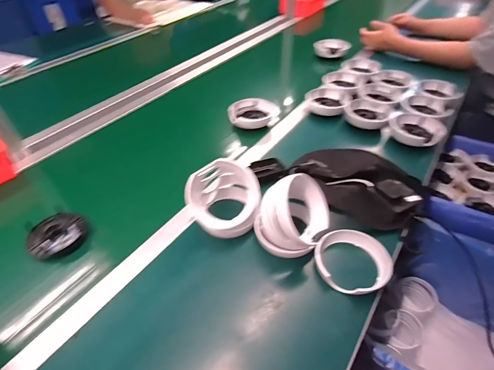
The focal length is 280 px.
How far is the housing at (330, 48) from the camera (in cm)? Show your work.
Endpoints: (313, 46), (351, 46)
True size ~ 14.6 cm
Size in pixels = 351 - 313 = 38 px
Distance = focal length * true size / size in pixels = 280 * 14.6 / 38 = 107.6 cm
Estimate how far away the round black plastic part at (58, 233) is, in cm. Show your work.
Endpoints: (27, 251), (88, 220)
True size ~ 12.8 cm
Size in pixels = sqrt((88 - 27)**2 + (251 - 220)**2) = 68 px
Distance = focal length * true size / size in pixels = 280 * 12.8 / 68 = 52.7 cm
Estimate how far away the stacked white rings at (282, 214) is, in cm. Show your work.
Endpoints: (292, 174), (292, 258)
True size ~ 14.3 cm
Size in pixels = 258 - 174 = 84 px
Distance = focal length * true size / size in pixels = 280 * 14.3 / 84 = 47.7 cm
